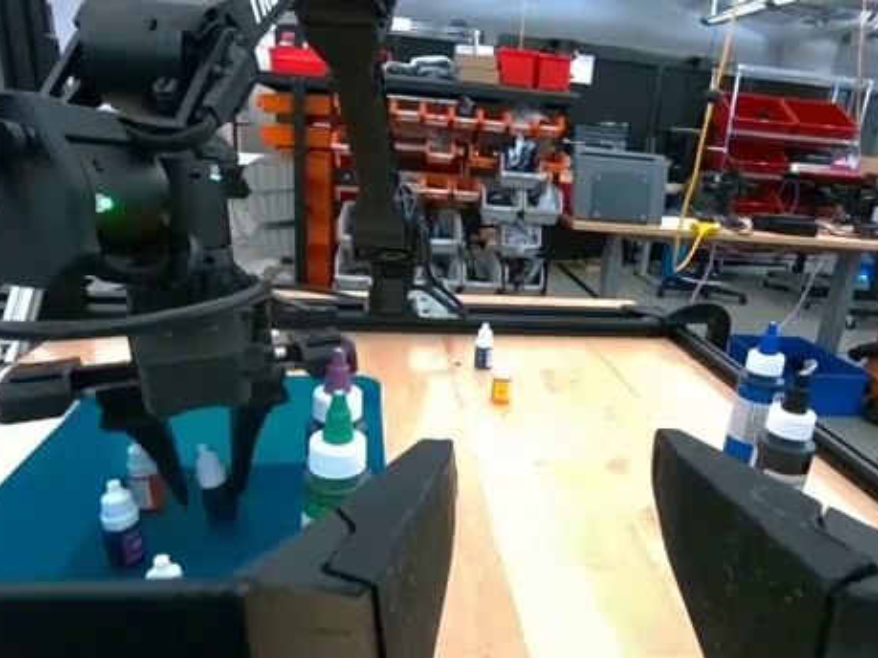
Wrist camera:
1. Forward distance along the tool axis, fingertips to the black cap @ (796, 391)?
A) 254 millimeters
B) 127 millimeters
A) 254 millimeters
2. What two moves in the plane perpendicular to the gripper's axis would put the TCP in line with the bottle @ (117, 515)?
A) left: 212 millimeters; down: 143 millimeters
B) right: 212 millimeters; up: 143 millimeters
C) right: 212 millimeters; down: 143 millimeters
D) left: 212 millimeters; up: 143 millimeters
A) left: 212 millimeters; down: 143 millimeters
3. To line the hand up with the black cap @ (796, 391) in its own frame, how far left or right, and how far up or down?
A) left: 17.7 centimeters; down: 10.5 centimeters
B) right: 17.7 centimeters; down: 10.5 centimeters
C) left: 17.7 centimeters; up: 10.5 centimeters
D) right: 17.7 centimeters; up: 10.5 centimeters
B) right: 17.7 centimeters; down: 10.5 centimeters
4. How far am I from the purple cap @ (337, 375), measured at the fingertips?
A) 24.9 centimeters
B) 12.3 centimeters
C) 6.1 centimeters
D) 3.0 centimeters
A) 24.9 centimeters
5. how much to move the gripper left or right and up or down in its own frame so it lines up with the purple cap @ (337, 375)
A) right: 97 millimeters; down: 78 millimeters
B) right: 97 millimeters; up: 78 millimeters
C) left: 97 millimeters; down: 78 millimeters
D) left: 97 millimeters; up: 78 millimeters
C) left: 97 millimeters; down: 78 millimeters
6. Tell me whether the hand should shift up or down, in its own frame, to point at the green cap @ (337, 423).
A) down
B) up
A) down
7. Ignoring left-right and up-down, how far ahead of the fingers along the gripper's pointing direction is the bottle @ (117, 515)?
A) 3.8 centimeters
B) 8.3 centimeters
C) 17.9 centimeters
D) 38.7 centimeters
C) 17.9 centimeters
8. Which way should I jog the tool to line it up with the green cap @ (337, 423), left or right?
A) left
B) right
A) left
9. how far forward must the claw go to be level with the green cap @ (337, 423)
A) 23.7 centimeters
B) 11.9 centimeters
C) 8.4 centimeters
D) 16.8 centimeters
D) 16.8 centimeters
